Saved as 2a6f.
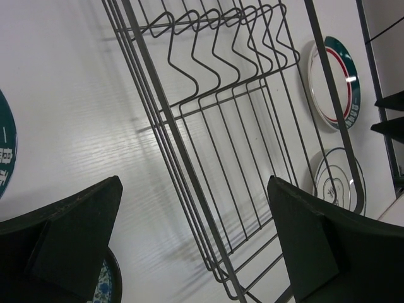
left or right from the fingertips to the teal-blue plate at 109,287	left
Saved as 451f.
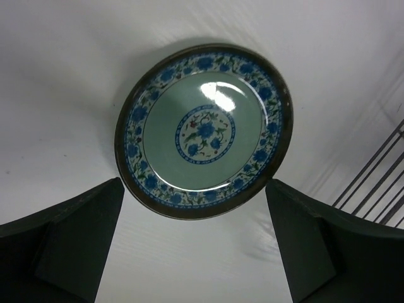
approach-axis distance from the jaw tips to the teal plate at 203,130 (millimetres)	64
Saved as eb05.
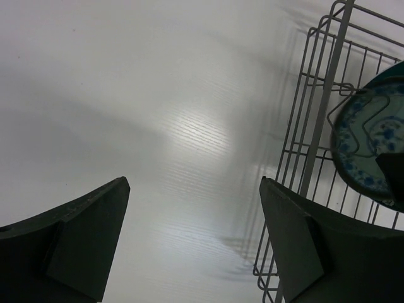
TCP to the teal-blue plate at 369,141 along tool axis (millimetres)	147
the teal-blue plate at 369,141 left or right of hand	right
